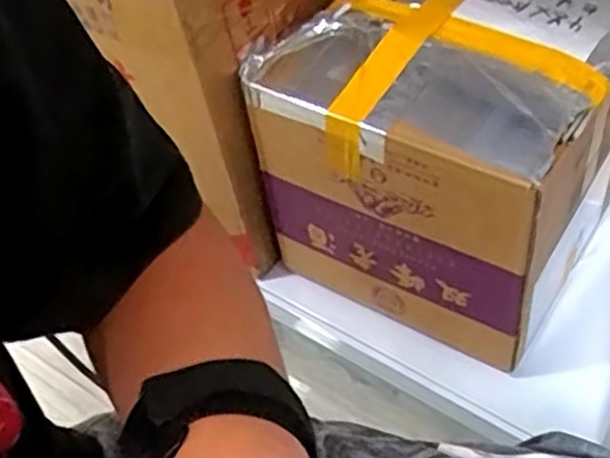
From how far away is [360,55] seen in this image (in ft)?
2.668

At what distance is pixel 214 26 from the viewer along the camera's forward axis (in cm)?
82.4

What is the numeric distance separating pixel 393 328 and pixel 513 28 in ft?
1.335

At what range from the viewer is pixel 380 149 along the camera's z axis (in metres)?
0.756

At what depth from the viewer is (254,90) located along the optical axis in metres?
0.823

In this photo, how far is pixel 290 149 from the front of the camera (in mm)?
853

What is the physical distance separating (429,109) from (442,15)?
0.144 m

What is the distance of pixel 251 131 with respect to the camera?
87.9 centimetres

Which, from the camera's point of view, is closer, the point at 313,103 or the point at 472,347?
the point at 313,103

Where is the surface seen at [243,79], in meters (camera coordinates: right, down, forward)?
(-0.064, -0.162, 0.823)

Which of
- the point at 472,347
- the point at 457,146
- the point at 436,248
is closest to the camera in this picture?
the point at 457,146

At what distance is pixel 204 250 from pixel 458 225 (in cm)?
47.3

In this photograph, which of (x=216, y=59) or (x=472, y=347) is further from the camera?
(x=472, y=347)

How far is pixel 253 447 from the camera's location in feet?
0.801

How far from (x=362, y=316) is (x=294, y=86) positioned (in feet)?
1.121

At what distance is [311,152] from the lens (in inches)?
32.79

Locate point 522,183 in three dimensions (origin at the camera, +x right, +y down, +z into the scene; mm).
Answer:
(200, -42, 669)

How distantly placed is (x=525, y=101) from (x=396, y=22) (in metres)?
0.187

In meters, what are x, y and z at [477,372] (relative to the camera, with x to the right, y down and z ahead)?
(0.219, 0.182, 0.925)

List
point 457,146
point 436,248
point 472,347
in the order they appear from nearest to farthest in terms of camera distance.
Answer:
point 457,146, point 436,248, point 472,347

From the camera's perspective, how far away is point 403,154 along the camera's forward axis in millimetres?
736

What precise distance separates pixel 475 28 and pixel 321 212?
279 mm

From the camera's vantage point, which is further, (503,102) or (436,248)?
(436,248)
